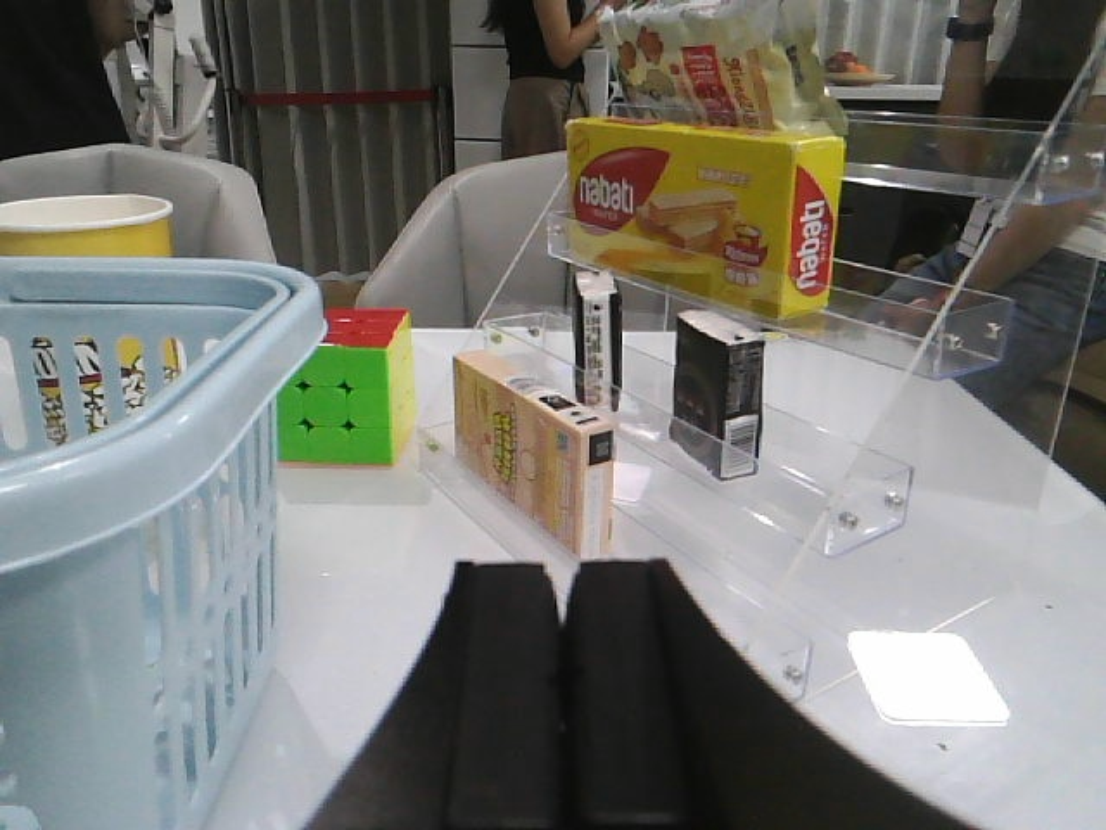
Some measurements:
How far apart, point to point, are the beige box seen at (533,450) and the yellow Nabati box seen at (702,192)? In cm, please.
17 cm.
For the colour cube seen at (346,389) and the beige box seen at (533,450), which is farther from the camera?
The colour cube.
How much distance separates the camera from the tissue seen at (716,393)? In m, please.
0.41 m.
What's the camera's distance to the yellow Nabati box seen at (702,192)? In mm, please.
467 mm.
